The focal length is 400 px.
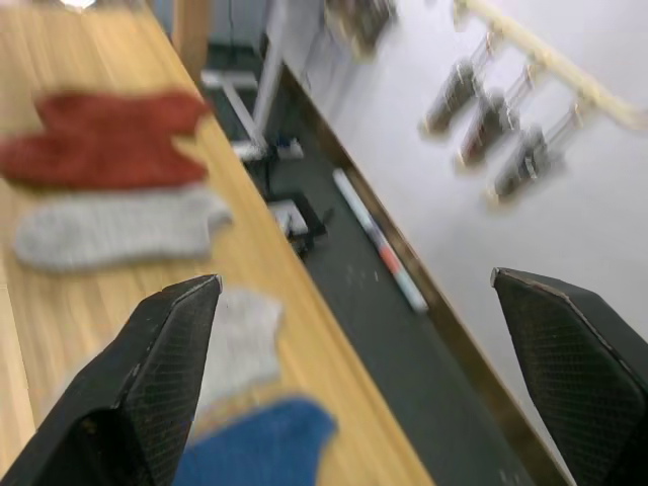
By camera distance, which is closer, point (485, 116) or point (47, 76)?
point (485, 116)

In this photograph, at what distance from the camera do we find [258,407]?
0.327m

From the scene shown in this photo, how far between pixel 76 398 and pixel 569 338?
8.4cm

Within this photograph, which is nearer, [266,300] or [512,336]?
[512,336]

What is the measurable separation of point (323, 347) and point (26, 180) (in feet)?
1.102

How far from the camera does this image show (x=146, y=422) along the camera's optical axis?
0.062 metres

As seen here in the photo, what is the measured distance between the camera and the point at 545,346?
8.1cm

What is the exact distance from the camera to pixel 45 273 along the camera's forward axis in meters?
0.338

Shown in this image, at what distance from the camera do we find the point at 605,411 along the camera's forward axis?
6.4 cm

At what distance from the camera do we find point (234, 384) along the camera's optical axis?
32.4 cm

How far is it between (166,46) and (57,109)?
9.62 inches

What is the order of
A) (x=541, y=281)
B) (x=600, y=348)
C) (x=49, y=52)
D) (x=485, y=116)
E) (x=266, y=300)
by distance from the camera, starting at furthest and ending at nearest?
(x=49, y=52) > (x=266, y=300) > (x=485, y=116) > (x=541, y=281) > (x=600, y=348)

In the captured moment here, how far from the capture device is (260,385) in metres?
0.340

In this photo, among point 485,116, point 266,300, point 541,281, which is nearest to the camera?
point 541,281

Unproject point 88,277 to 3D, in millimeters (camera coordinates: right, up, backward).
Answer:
(-211, -33, -348)

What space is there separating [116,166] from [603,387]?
454mm

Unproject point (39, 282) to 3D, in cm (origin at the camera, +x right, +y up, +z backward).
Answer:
(-24.3, -3.5, -33.1)

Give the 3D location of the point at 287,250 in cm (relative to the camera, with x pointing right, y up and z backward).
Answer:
(-4.3, -1.0, -44.1)

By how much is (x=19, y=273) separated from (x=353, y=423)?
31.3 centimetres

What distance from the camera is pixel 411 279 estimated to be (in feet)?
4.317

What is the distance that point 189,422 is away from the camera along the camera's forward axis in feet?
0.264

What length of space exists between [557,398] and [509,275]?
0.103 feet

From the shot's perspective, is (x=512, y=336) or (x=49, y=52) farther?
(x=49, y=52)
